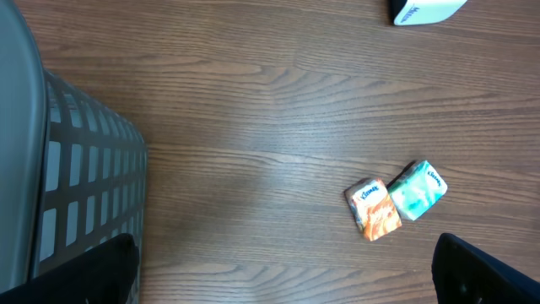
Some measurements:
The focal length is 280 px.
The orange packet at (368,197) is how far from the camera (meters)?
0.376 meters
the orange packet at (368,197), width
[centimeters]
5.5 centimeters
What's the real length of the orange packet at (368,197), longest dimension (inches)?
3.1 inches
